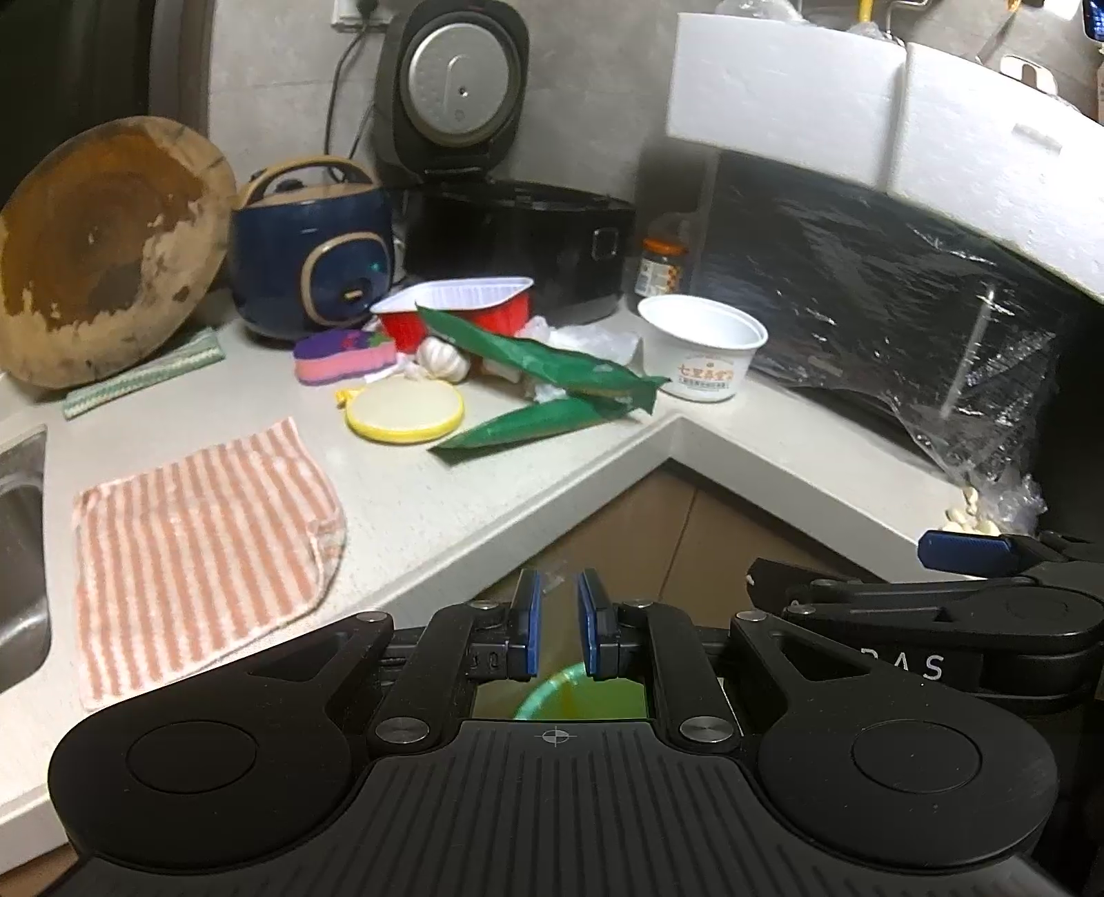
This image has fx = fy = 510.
Judging by the image, how wide do you think the white paper bowl is? Give it in millimeters. -> 123 mm
the striped cloth or the white paper bowl nearer to camera -> the striped cloth
Which is further into the scene, the green liner or the red tray? -> the green liner
